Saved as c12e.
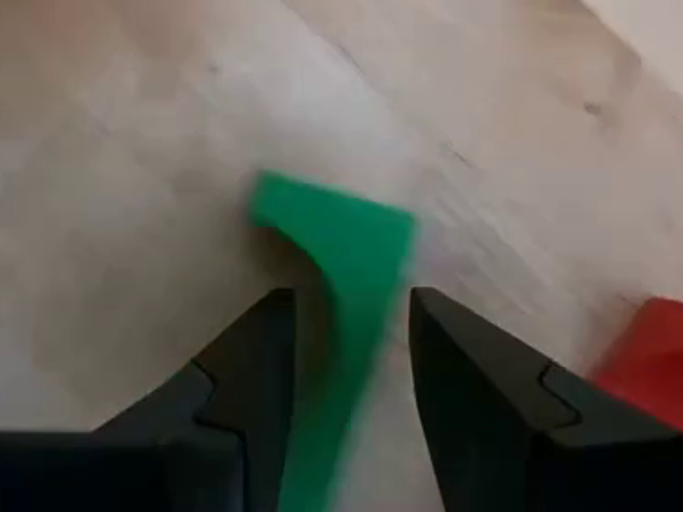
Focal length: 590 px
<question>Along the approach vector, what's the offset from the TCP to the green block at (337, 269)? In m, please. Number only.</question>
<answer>0.008</answer>
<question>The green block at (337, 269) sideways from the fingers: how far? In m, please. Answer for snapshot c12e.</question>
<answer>left by 0.002</answer>
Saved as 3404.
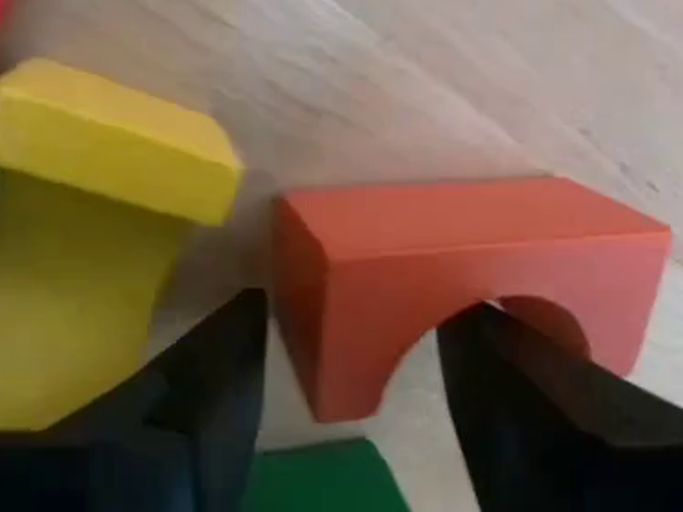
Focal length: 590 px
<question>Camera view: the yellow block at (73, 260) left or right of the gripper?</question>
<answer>left</answer>
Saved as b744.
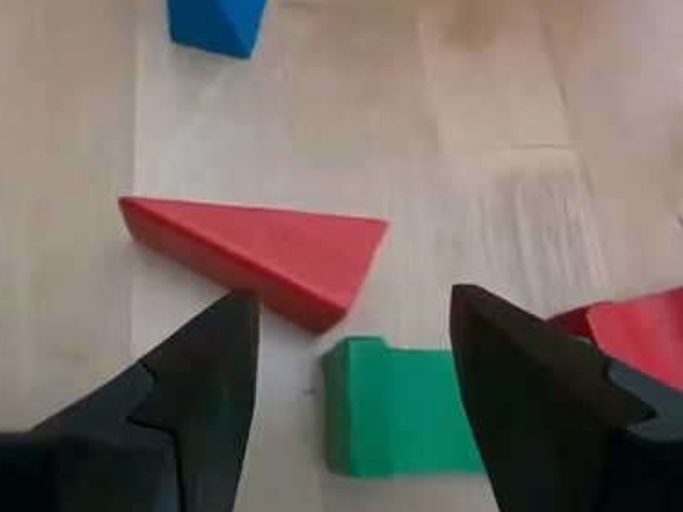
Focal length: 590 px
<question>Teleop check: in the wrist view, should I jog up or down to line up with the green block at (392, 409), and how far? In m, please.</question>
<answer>down by 0.037</answer>
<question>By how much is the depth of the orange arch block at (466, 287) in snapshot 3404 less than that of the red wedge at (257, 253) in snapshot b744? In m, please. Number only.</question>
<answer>0.047</answer>
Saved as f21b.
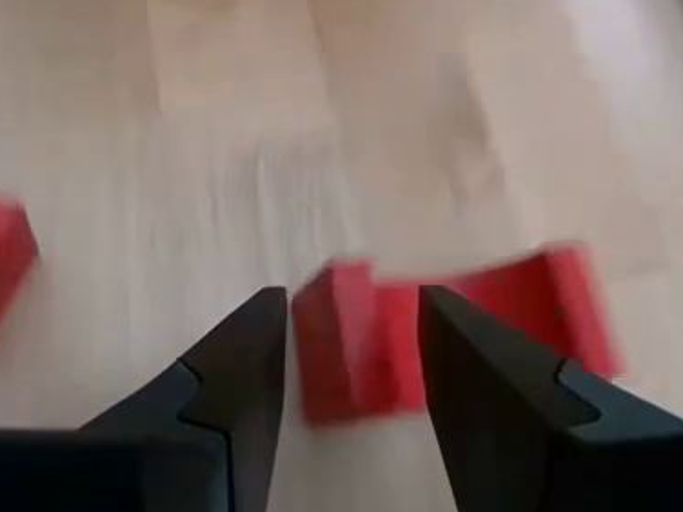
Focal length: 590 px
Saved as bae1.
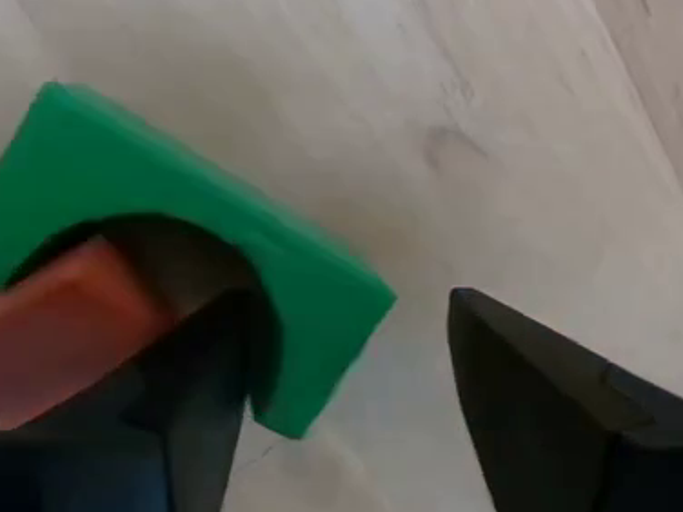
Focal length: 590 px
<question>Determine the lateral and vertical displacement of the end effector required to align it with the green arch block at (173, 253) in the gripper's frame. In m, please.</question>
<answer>left by 0.034 and up by 0.009</answer>
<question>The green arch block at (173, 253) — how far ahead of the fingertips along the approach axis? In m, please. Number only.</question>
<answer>0.006</answer>
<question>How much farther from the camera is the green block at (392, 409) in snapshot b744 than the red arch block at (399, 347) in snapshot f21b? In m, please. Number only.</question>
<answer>0.022</answer>
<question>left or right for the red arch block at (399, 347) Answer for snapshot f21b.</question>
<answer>right</answer>
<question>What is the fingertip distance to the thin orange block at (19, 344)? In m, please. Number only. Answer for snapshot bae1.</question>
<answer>0.056</answer>
